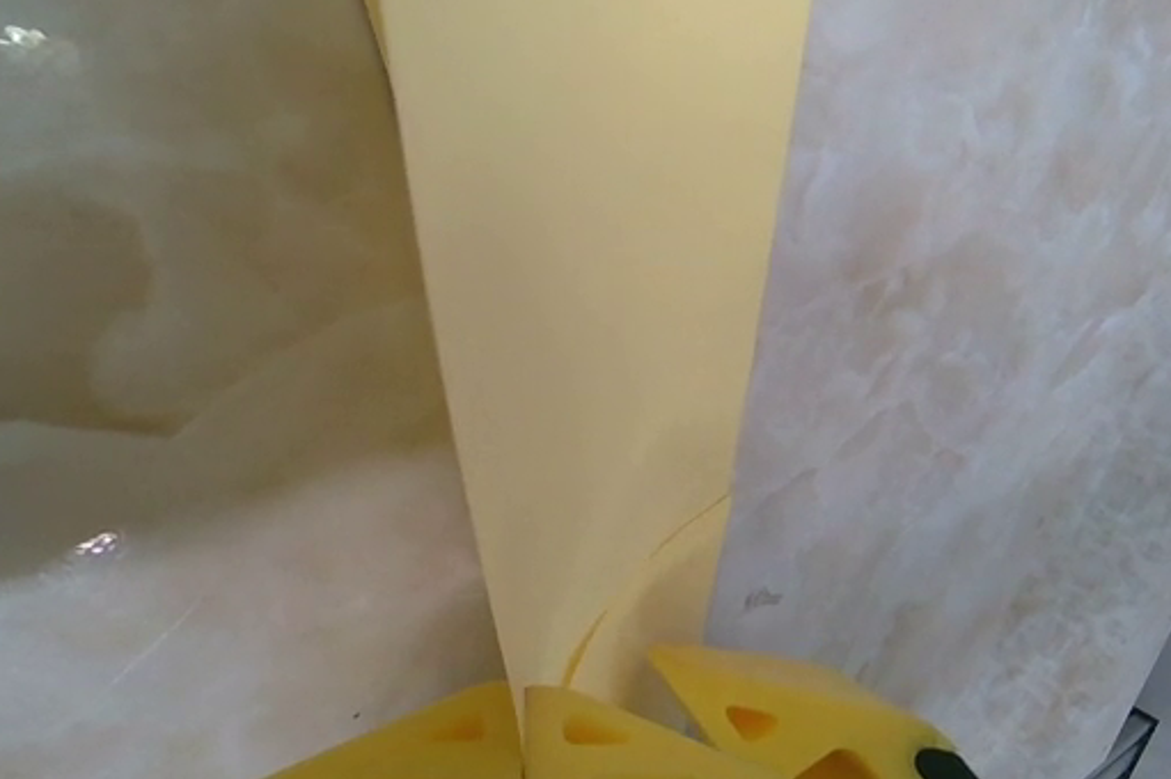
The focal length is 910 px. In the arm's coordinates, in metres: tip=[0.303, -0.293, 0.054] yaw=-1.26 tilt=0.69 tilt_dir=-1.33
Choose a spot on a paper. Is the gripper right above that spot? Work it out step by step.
Paper: pixel (592, 257)
Going straight down, the gripper lands at: (344, 551)
Offset right in the picture ≈ 0.041 m
Offset up in the picture ≈ 0.032 m
Picture right, in the arm's axes = (cos(yaw), sin(yaw)) = (cos(-1.26), sin(-1.26)) = (0.306, -0.952)
Picture up, in the arm's axes = (-sin(yaw), cos(yaw)) = (0.952, 0.306)
Move = offset right × picture right + offset up × picture up = 0.041 × (0.306, -0.952) + 0.032 × (0.952, 0.306) = (0.043, -0.029) m
Goal = tip + move = (0.303, -0.293) + (0.043, -0.029) = (0.346, -0.322) m
Distance to move = √(0.043² + (-0.029)²) = 0.052 m
Lined up (within 0.02 m)? 0.052 ≥ 0.02, so no
